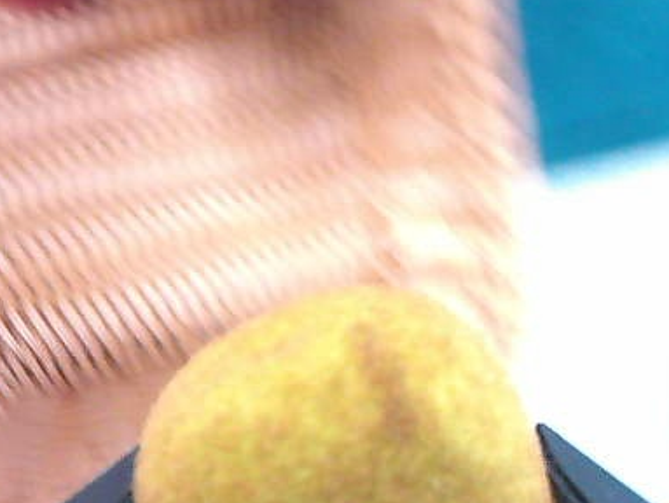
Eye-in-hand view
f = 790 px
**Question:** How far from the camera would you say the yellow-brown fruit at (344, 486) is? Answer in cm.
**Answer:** It's 8.6 cm away.

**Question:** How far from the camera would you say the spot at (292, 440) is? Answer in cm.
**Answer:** It's 8.8 cm away.

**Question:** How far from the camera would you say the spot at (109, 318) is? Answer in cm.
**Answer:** It's 25.5 cm away.

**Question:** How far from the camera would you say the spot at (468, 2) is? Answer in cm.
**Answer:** It's 19.4 cm away.

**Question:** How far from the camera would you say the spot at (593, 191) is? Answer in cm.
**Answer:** It's 27.2 cm away.

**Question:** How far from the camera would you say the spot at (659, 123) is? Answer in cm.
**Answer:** It's 27.0 cm away.

